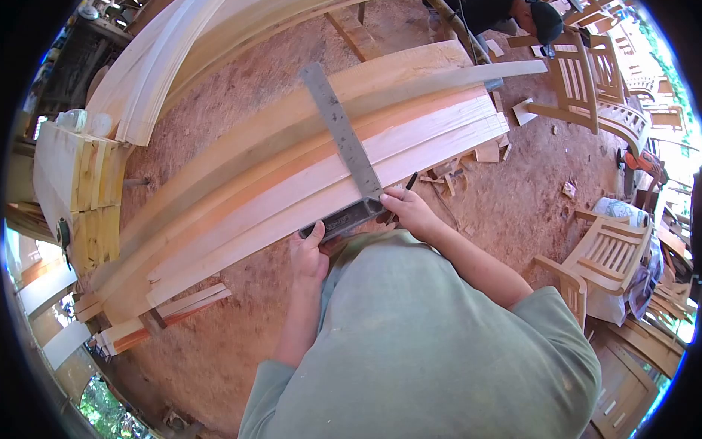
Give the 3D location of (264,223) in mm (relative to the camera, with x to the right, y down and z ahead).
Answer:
(-186, 7, 469)

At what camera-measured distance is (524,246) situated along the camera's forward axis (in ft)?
4.500

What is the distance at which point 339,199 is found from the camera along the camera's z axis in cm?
45.9

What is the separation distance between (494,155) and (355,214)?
126.9cm

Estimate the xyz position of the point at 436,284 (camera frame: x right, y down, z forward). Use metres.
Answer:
(0.122, 0.092, 0.304)

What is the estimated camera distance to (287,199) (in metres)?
0.459

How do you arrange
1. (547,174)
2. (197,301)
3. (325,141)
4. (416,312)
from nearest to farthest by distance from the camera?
(416,312)
(325,141)
(197,301)
(547,174)

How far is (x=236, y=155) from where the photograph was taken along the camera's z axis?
472 mm

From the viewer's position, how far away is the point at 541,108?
1124 millimetres

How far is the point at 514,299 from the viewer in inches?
12.27

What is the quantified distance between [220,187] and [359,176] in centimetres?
32.5

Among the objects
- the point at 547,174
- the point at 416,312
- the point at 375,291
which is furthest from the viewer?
the point at 547,174

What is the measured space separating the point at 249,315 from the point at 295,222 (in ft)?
4.276

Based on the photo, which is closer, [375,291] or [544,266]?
[375,291]

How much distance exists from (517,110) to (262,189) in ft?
5.495

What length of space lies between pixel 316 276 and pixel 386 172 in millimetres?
249

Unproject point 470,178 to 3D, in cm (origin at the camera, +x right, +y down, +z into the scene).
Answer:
(75.0, -25.9, 129.9)

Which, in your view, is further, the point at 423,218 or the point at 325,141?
the point at 325,141

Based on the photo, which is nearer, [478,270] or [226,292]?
[478,270]

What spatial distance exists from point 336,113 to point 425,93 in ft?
0.736

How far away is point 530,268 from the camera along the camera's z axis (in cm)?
138.6

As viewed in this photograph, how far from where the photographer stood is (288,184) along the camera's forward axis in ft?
1.488

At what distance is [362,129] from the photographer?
0.487m
